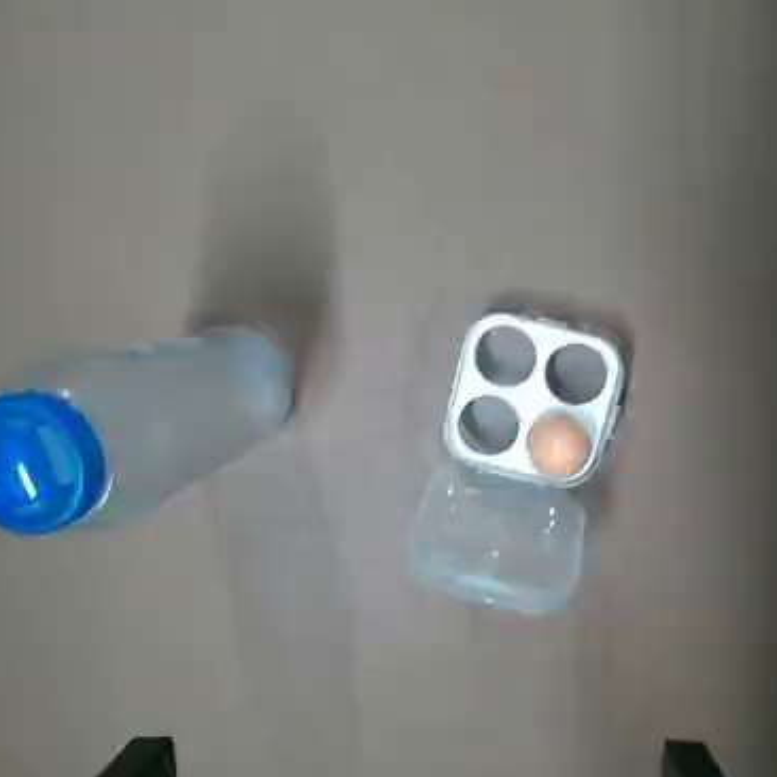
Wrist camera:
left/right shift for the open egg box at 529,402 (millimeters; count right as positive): 41
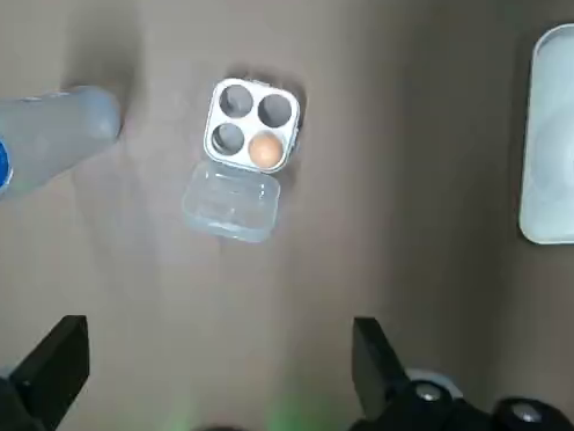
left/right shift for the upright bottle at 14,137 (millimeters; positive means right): -189
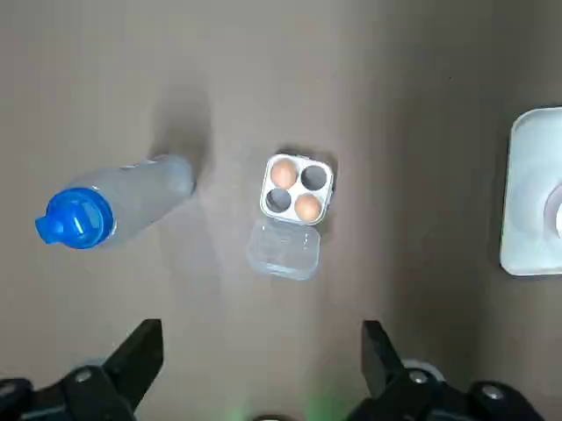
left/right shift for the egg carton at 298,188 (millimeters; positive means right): 26
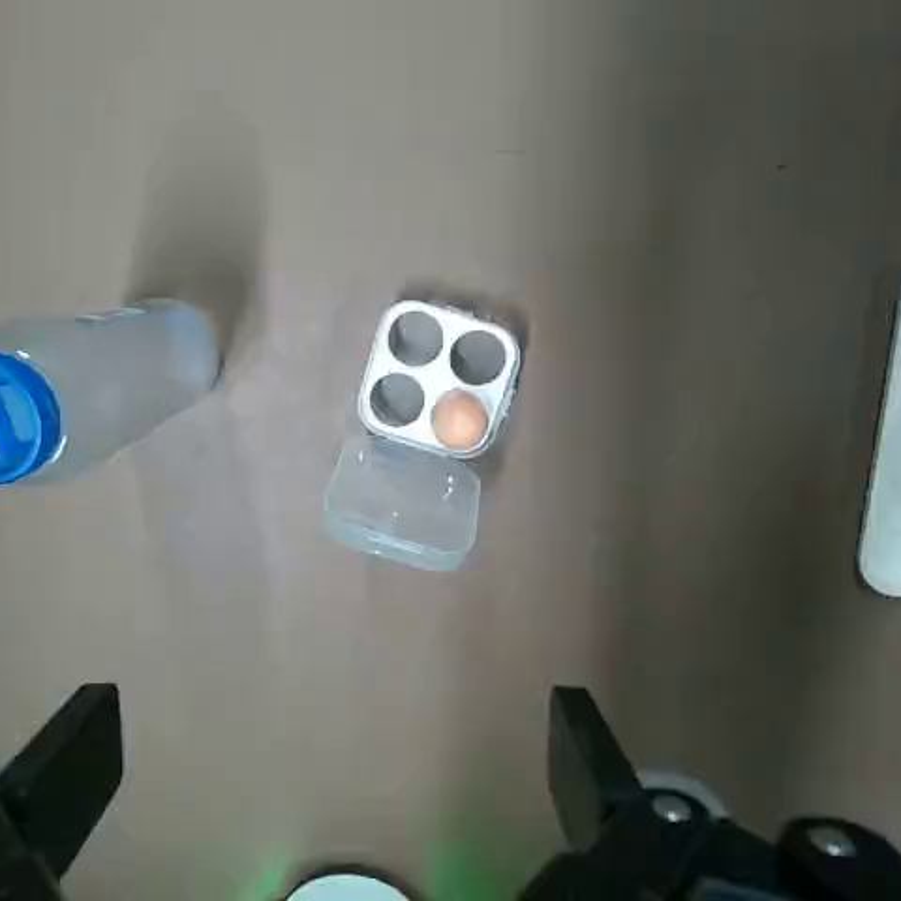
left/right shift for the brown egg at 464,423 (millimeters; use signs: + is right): 63
